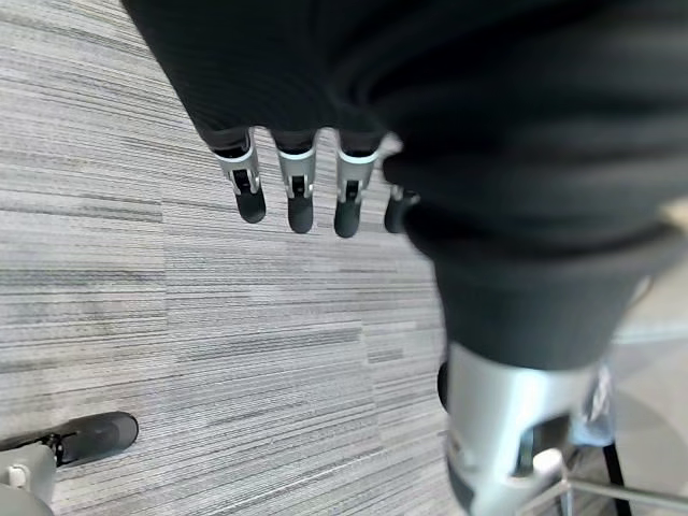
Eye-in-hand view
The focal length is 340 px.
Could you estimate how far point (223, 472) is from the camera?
22.1 in

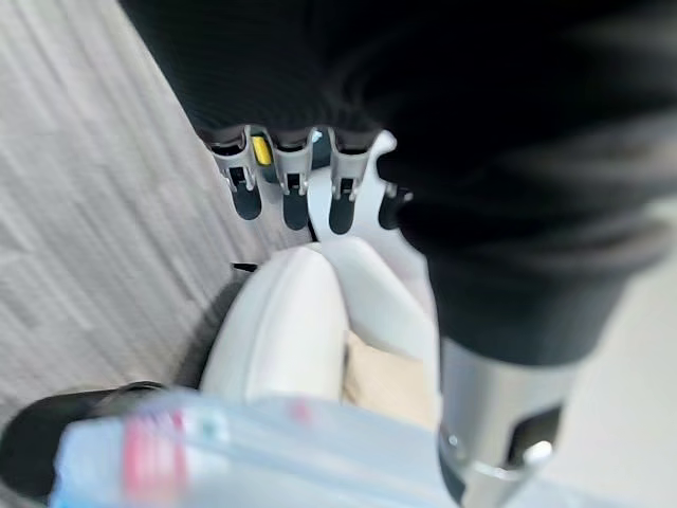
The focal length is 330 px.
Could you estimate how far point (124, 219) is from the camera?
28.4 in

